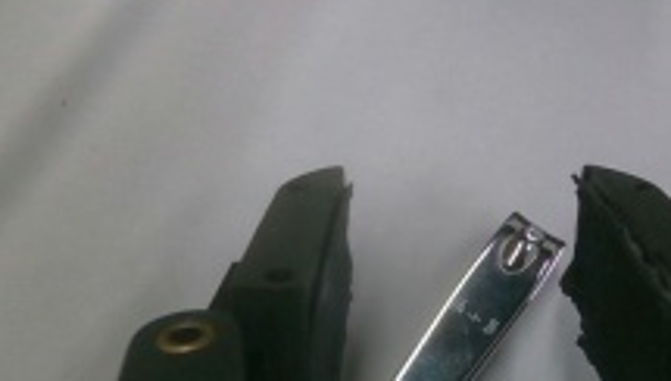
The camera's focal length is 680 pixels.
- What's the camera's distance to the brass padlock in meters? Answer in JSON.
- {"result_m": null}
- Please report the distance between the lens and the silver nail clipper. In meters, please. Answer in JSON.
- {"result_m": 0.112}
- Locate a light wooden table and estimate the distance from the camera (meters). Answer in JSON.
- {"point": null, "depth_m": null}
